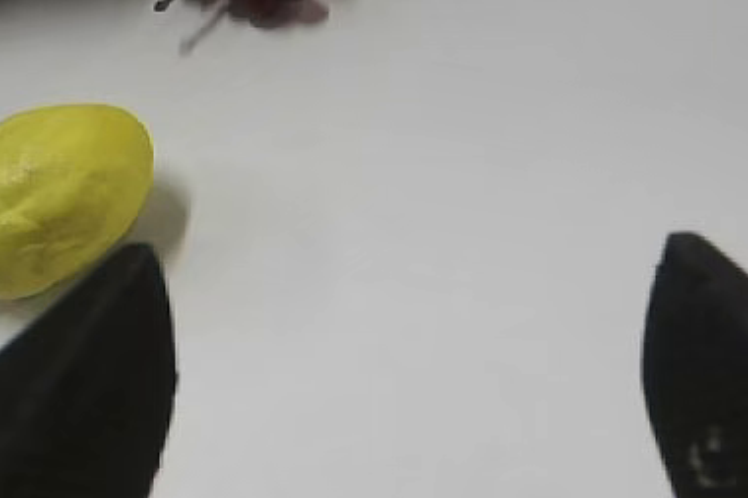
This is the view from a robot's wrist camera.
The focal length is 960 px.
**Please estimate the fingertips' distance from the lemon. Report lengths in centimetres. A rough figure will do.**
26 centimeters

